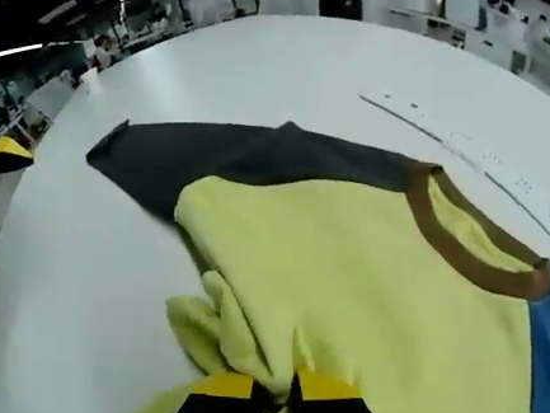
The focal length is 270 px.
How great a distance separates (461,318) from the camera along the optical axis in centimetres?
11.4

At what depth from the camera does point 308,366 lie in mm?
99

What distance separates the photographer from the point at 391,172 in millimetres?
199

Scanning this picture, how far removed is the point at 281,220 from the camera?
17.4 centimetres

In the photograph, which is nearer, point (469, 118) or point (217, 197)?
point (217, 197)

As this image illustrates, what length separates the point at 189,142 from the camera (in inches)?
11.06

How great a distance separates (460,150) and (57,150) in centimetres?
66.1

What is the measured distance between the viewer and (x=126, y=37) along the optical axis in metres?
3.619

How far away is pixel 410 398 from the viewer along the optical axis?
0.295 feet

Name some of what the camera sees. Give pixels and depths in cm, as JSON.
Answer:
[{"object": "garment", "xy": [382, 300], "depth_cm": 12.8}]

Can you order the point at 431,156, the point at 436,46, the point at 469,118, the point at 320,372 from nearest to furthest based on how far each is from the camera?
the point at 320,372 < the point at 431,156 < the point at 469,118 < the point at 436,46

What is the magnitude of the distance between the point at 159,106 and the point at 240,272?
380 millimetres

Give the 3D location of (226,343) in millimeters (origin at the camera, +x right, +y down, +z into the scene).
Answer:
(-21, 60, 106)

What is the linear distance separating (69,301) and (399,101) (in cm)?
40.4

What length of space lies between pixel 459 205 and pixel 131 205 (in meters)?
0.275

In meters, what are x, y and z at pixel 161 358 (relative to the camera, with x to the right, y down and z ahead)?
(-0.064, 0.084, 0.124)

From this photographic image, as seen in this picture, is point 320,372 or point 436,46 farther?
point 436,46

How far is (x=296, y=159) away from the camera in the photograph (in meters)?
0.224
